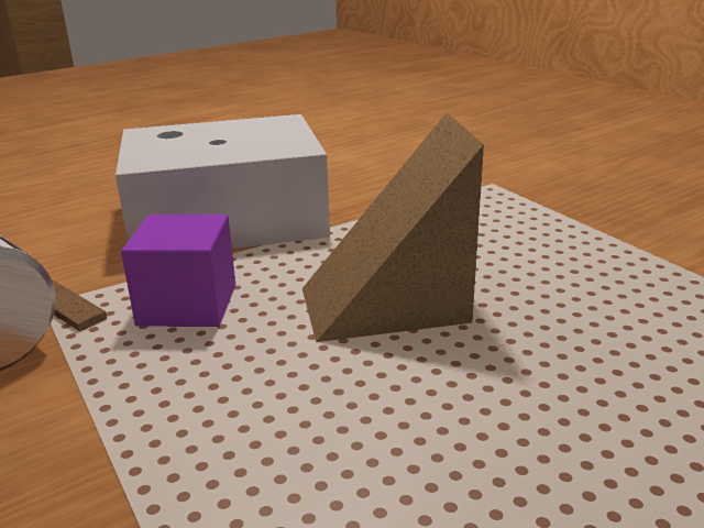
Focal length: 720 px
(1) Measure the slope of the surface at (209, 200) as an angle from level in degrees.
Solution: 90 deg
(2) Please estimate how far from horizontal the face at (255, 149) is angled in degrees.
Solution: 0 deg
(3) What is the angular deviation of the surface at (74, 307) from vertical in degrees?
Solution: 90 deg
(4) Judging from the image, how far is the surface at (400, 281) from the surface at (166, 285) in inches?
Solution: 4.9 inches
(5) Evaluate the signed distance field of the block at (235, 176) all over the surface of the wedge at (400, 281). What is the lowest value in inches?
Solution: 2.6 inches
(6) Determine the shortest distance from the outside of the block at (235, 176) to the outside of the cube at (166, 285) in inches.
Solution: 1.5 inches
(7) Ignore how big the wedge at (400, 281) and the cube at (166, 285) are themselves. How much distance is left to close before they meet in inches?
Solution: 1.6 inches
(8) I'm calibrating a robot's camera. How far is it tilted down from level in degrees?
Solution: 27 deg
